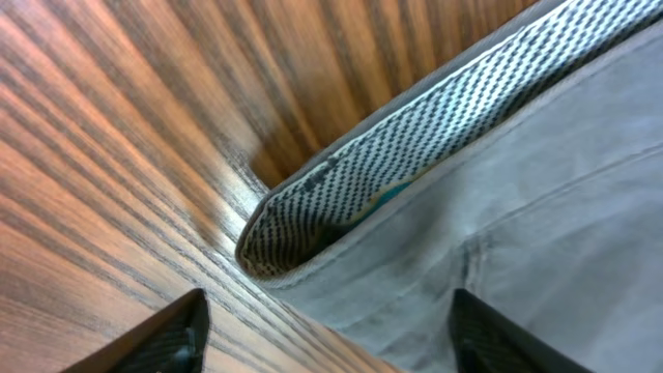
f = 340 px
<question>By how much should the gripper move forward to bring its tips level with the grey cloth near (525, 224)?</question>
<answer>0.014 m</answer>
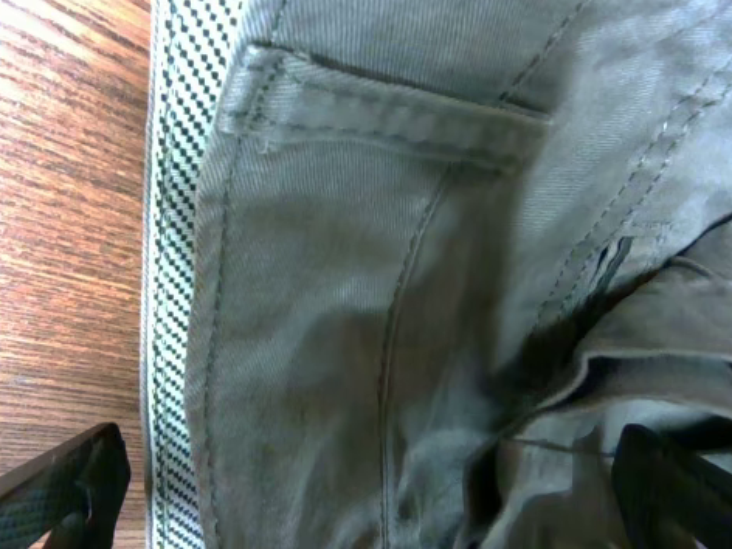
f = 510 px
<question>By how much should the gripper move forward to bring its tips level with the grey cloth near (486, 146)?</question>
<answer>0.033 m</answer>
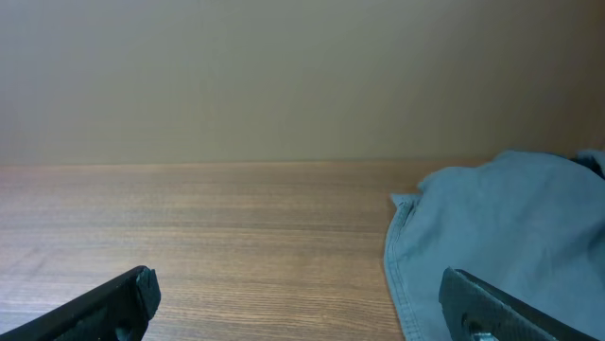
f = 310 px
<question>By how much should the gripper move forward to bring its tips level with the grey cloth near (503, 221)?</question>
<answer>0.220 m</answer>
